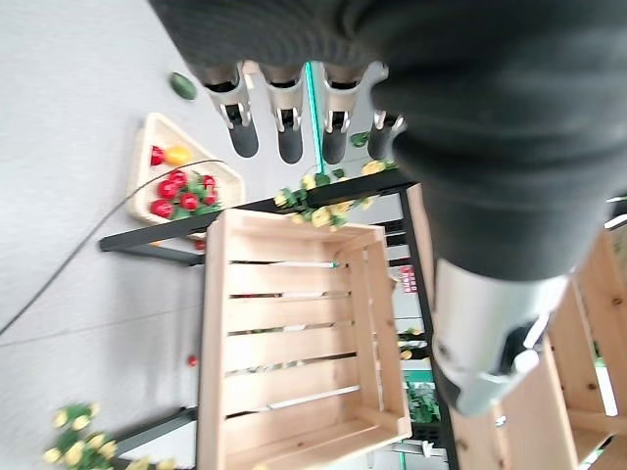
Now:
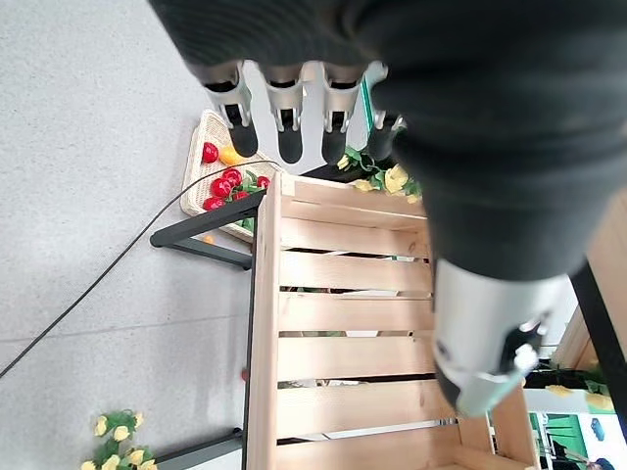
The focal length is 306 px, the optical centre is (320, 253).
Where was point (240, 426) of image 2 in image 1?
[187, 406]
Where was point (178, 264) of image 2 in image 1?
[126, 267]
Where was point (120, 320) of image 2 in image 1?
[71, 323]
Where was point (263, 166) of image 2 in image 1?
[208, 166]
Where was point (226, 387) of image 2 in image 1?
[174, 373]
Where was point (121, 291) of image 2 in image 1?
[71, 296]
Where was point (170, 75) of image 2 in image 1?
[113, 74]
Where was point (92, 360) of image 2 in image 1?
[48, 361]
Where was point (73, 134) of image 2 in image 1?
[15, 144]
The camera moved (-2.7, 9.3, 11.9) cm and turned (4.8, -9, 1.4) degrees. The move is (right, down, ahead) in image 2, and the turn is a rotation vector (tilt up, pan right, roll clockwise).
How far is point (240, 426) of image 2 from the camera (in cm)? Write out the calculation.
In image 1: (187, 406)
Lens distortion: small
With the camera's turn undone = (187, 406) rotated by (-4.8, 9, -1.4) degrees = (240, 433)
Shift in y = 433 - 426 = 7 px, too small to triangulate
Estimated depth ≈ 81.2 cm
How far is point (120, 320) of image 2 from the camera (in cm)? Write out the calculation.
In image 1: (71, 323)
Lens distortion: small
With the camera's turn undone = (71, 323) rotated by (-4.8, 9, -1.4) degrees = (140, 347)
Shift in y = 347 - 320 = 27 px
Pixels from centre = 347 - 253 = 94 px
Depth = (focal length * move down - pixels from centre * move ahead) / shift = (306 * 9.3 - 94 * 11.9) / 27 = (2845.8 - 1118.6) / 27 = 1727.2 / 27 = 64.0 cm
